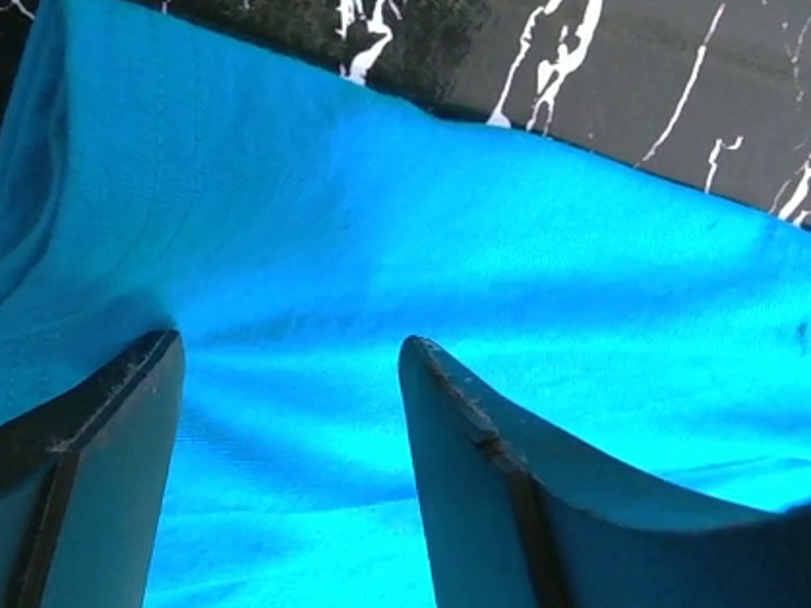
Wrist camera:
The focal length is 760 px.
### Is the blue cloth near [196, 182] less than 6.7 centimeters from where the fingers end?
yes

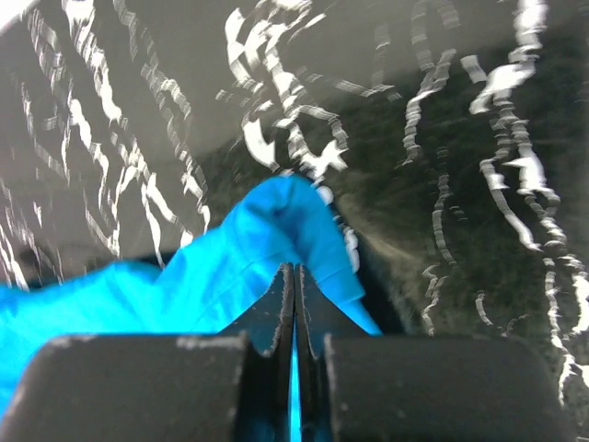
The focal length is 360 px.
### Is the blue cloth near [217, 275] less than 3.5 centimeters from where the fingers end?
no

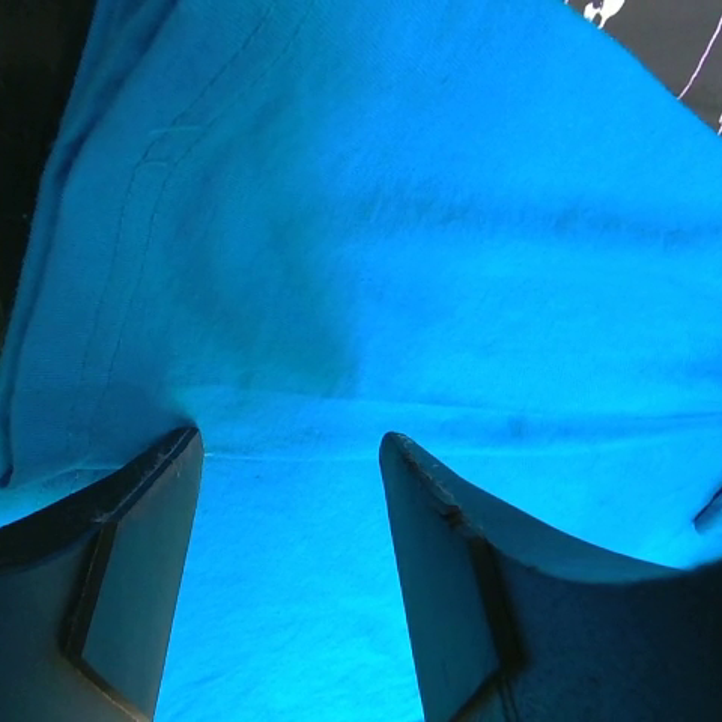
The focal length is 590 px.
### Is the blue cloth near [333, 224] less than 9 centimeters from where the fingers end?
yes

